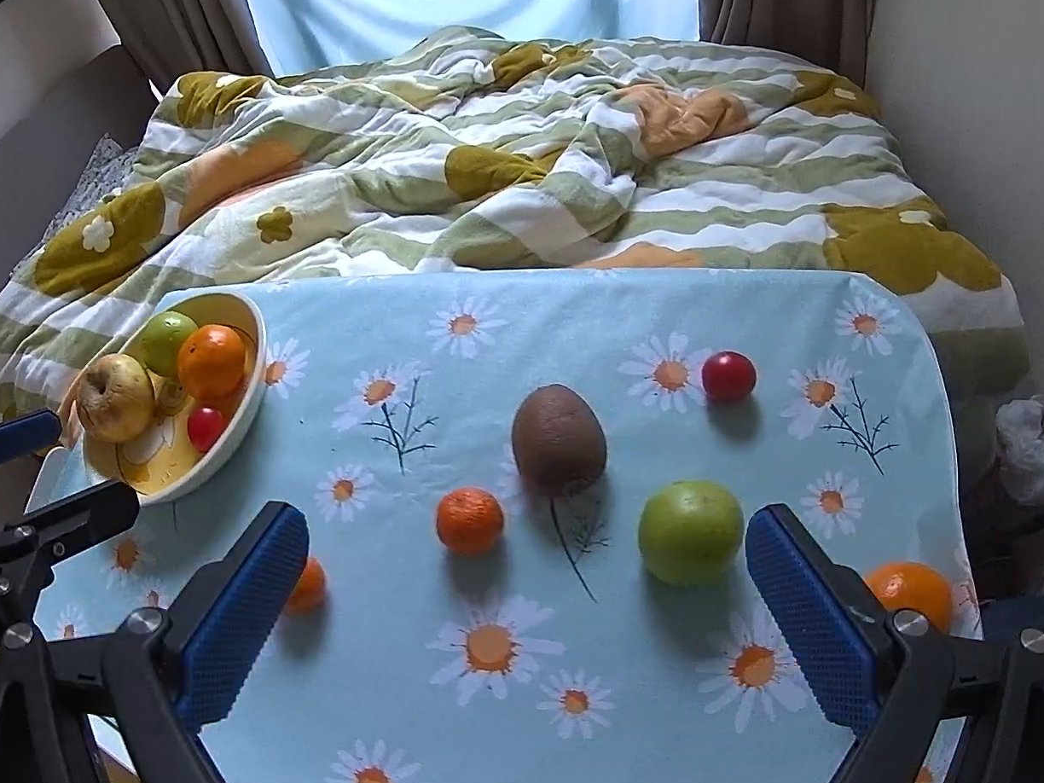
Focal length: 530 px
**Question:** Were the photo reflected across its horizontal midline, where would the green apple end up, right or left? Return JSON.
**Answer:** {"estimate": "right"}

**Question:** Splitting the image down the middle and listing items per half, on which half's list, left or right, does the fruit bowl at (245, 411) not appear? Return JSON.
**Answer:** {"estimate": "right"}

